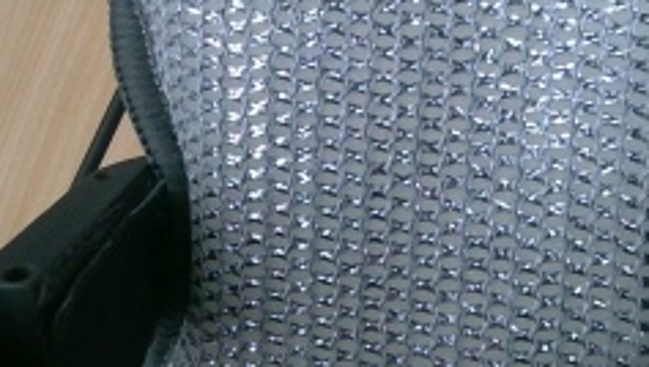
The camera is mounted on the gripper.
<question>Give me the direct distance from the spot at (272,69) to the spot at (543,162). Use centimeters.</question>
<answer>3.7 cm</answer>
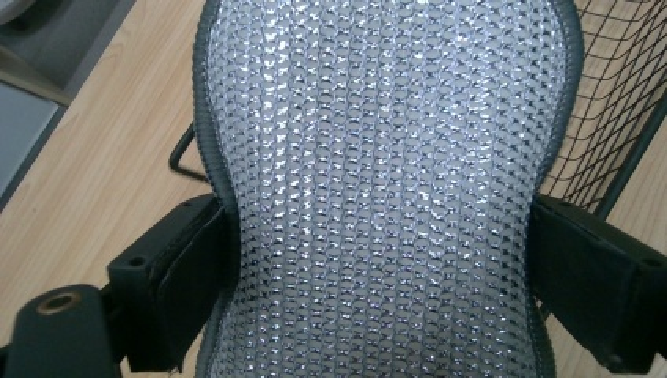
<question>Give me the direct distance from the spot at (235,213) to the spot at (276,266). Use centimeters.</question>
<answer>1.6 cm</answer>
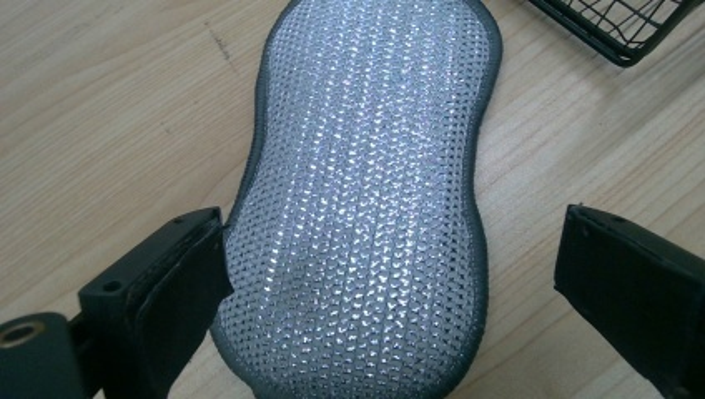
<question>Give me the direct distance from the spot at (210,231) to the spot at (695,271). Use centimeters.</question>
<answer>9.0 cm</answer>
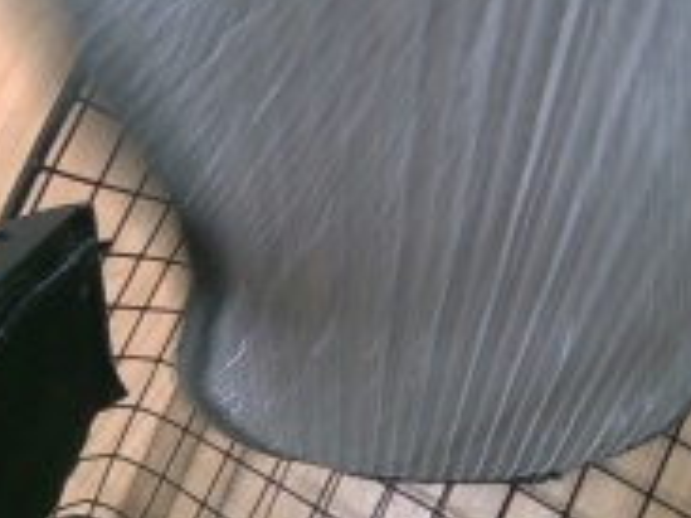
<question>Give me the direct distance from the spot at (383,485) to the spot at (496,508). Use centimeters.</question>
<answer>2.6 cm</answer>
